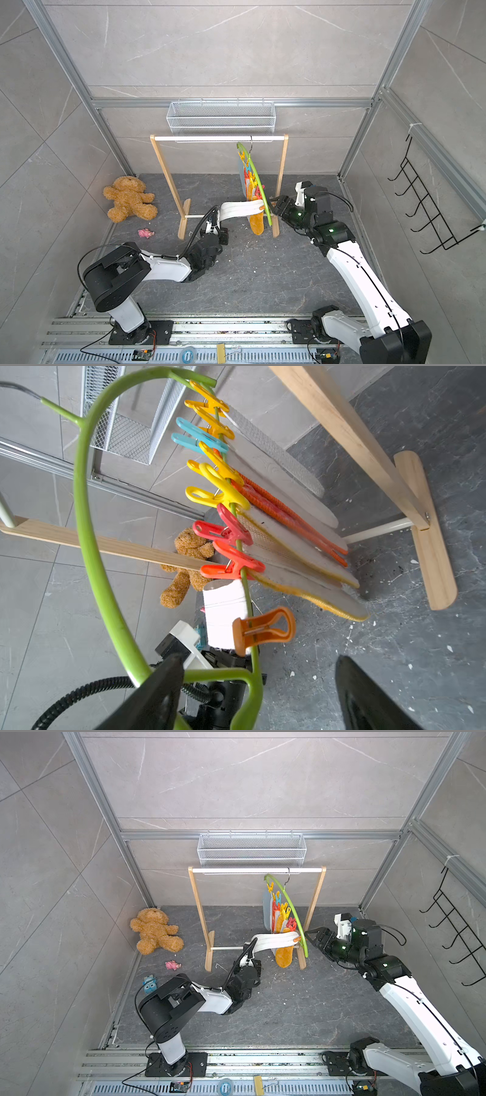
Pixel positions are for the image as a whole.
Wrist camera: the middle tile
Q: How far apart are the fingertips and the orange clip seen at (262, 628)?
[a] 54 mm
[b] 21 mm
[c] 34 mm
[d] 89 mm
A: [a] 54 mm
